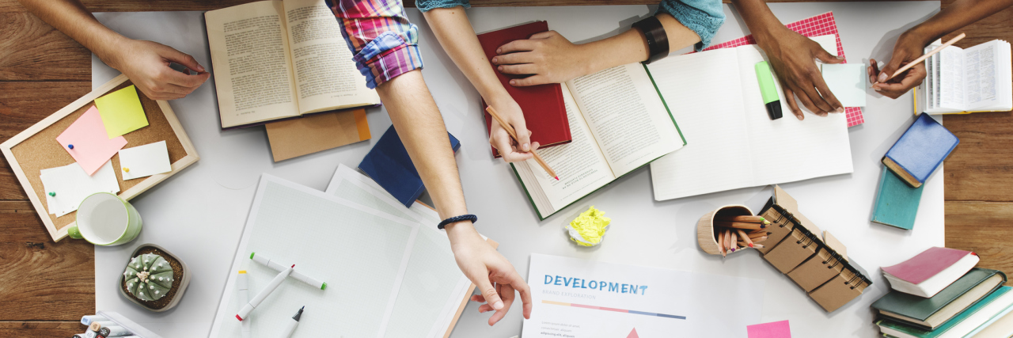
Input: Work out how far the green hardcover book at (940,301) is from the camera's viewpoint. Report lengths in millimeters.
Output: I'd say 829 mm.
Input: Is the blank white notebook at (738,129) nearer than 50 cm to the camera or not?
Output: no
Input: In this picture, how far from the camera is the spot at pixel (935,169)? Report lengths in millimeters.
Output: Maybe 922 mm.
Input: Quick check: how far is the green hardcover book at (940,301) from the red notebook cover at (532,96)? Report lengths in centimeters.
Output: I'd say 71.1 cm.
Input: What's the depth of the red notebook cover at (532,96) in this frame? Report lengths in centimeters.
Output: Looks like 86.9 cm.
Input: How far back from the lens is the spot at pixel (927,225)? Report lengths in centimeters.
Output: It's 93.1 cm away.
